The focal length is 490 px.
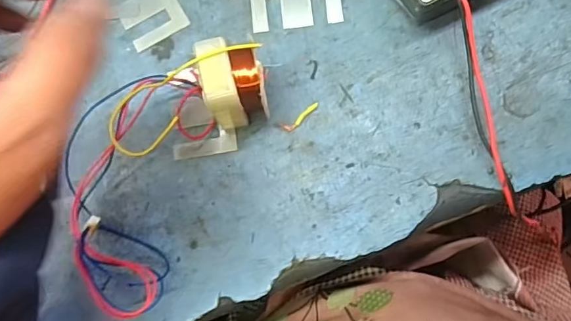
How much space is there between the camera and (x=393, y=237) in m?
0.312

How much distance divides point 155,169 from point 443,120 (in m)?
0.202

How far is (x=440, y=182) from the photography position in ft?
1.038

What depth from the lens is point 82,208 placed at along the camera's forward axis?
0.339 m

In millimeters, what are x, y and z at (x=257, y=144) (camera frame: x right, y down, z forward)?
(-18, -12, 341)

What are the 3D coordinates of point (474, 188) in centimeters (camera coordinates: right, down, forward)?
(12.6, 1.8, 31.4)

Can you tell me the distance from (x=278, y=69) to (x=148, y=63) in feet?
0.318

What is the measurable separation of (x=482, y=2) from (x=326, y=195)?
18.0cm

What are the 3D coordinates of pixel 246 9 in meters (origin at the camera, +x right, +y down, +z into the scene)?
(-0.028, -0.113, 0.359)

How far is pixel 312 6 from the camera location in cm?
35.1

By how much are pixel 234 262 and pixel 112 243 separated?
85 millimetres

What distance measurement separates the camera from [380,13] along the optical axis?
1.128ft

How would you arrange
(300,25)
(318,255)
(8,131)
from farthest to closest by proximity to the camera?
(300,25), (318,255), (8,131)

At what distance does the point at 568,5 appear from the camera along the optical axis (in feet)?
1.064

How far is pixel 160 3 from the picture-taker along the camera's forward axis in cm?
37.1

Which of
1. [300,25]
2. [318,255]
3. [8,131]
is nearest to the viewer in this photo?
[8,131]

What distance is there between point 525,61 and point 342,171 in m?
0.151

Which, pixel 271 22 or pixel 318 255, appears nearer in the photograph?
pixel 318 255

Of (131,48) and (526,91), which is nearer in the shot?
(526,91)

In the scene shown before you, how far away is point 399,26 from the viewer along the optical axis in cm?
34.0

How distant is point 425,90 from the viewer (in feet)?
1.079

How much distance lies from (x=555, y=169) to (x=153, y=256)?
0.892 feet

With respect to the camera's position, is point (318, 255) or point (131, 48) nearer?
point (318, 255)
